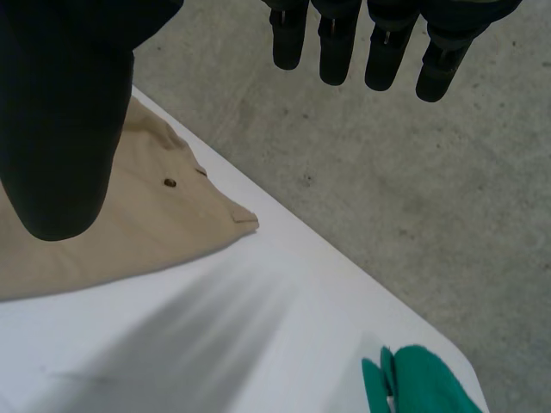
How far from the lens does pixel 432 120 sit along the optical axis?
1.889 ft

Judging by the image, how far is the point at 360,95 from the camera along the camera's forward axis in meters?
0.606

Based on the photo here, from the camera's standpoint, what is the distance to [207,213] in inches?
16.63

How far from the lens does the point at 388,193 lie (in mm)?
622

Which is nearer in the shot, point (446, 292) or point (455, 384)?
point (455, 384)

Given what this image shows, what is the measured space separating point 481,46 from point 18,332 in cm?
67.4

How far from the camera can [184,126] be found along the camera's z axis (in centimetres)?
73.3

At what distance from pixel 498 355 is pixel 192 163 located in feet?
2.100

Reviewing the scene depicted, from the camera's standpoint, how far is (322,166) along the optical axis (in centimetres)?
65.3

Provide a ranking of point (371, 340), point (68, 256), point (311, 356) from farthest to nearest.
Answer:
1. point (371, 340)
2. point (311, 356)
3. point (68, 256)

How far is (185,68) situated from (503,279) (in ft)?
2.386

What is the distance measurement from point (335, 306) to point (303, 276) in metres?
0.060

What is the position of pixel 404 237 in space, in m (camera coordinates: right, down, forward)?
(0.244, 0.062, 0.628)

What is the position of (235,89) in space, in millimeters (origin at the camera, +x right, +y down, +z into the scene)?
(-74, -231, 681)

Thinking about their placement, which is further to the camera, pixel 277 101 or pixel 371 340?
pixel 277 101

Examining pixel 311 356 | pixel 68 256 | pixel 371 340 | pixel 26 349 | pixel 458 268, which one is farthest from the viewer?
pixel 458 268

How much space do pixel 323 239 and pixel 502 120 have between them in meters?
0.364

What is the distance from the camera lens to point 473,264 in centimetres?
59.8

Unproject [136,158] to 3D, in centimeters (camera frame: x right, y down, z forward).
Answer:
(-16.6, -5.5, 41.3)

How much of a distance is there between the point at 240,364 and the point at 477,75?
0.557 meters

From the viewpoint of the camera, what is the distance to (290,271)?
0.477 m

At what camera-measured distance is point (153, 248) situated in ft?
1.066
